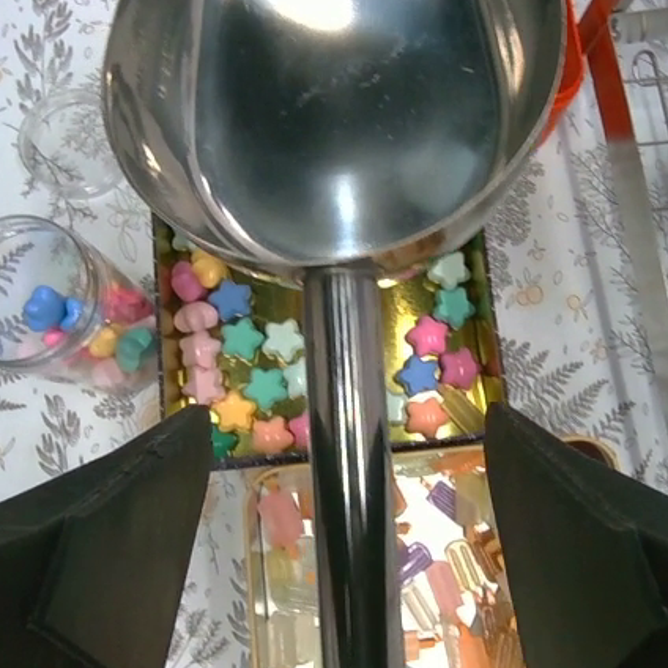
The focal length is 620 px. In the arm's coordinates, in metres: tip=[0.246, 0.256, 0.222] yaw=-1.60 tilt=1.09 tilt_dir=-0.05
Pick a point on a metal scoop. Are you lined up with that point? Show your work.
Metal scoop: at (330, 115)
Going straight down, the gripper lands at: (347, 418)
Offset right in the image ≈ -0.005 m
Offset up in the image ≈ 0.087 m
Image right, in the arm's axes = (cos(yaw), sin(yaw)) = (cos(-1.60), sin(-1.60)) = (-0.029, -1.000)
Image up, in the arm's axes = (-sin(yaw), cos(yaw)) = (1.000, -0.029)
Move = offset right × image right + offset up × image up = -0.005 × (-0.029, -1.000) + 0.087 × (1.000, -0.029) = (0.087, 0.002) m
New position = tip + move = (0.246, 0.256) + (0.087, 0.002) = (0.333, 0.258) m
Distance to move = √(0.087² + 0.002²) = 0.087 m
Lined up (within 0.02 m)? 0.087 ≥ 0.02, so no
